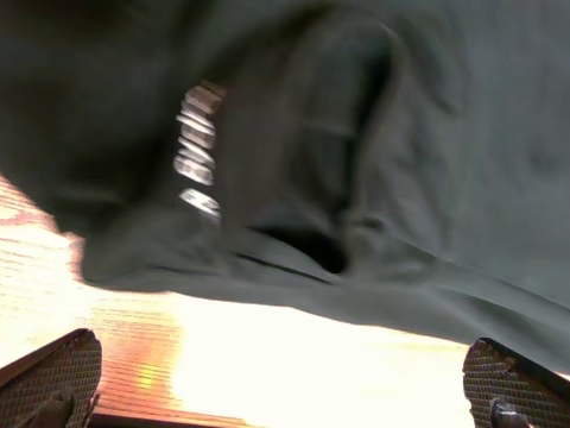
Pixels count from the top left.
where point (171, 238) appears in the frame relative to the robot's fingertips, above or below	above
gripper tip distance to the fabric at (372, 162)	0.124 m
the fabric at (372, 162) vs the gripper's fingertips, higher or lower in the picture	higher
